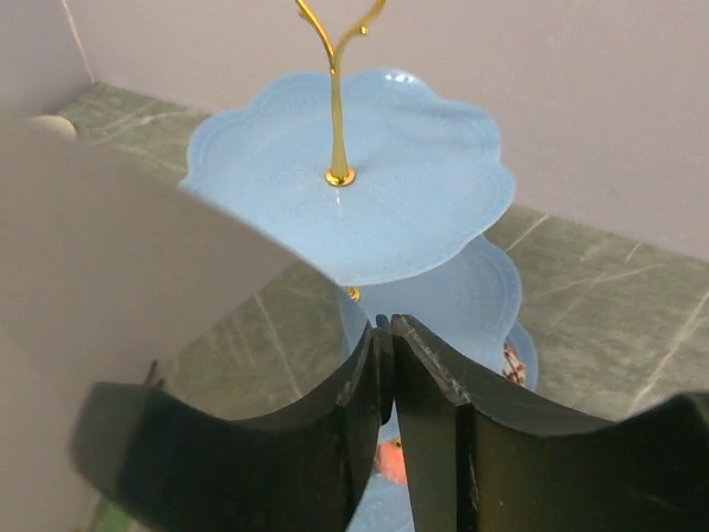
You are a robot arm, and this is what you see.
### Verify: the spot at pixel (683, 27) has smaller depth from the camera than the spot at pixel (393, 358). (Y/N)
N

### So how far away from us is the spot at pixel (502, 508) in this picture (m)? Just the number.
0.070

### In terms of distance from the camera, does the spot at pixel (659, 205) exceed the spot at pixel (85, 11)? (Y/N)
N

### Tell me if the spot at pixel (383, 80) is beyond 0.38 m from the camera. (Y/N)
N

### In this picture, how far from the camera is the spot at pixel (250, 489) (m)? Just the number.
0.061

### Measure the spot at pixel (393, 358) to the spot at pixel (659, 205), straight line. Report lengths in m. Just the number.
0.429

